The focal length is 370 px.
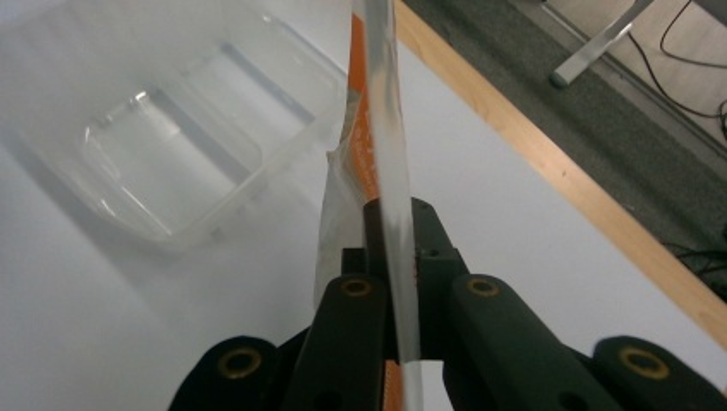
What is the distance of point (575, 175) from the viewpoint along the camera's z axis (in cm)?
38.0

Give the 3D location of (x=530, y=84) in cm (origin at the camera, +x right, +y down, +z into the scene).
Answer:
(56.8, -40.8, 125.7)

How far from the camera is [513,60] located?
4.208 feet

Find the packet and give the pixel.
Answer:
(386, 163)

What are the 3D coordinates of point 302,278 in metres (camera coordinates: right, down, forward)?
(-0.044, 0.054, 0.275)

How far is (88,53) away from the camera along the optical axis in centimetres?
24.8

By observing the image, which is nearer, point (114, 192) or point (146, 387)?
point (146, 387)

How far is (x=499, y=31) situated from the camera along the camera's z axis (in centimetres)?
131.8

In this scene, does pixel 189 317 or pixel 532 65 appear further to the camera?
pixel 532 65

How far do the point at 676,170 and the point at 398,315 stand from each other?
1.578m

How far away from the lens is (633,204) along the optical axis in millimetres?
1162

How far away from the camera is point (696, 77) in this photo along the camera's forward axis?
1331mm

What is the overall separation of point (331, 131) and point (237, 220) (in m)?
0.109

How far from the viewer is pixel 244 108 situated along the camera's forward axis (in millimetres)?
315

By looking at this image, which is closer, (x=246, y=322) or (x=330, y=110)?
(x=246, y=322)

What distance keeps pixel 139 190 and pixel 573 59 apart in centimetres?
144.1

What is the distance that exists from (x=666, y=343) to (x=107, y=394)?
1.374 feet

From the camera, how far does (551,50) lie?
1335mm
